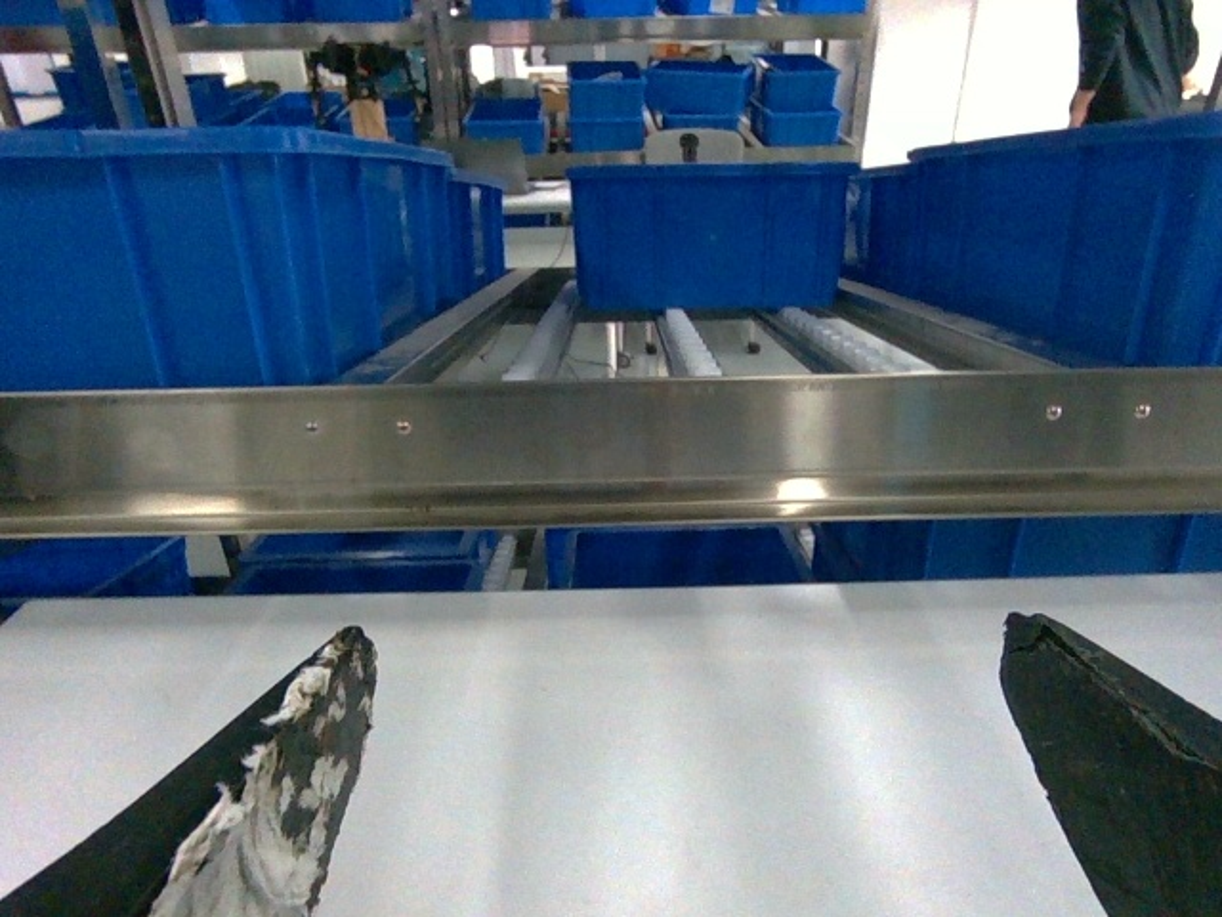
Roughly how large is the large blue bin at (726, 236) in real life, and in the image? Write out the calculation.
True size ≈ 32.0 cm
Edge pixels: (574, 239), (842, 235)
Apparent size = √((842 − 574)² + (239 − 235)²) = 268 px
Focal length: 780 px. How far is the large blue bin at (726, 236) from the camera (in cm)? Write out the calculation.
Distance from the camera = focal length × true size ÷ apparent size = 780 × 32.0 ÷ 268 = 93.1 cm
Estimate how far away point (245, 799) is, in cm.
7.0
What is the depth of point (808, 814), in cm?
40.2
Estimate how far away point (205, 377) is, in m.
0.48
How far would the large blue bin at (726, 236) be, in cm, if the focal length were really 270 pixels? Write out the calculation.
Distance from the camera = focal length × true size ÷ apparent size = 270 × 32.0 ÷ 268 = 32.2 cm
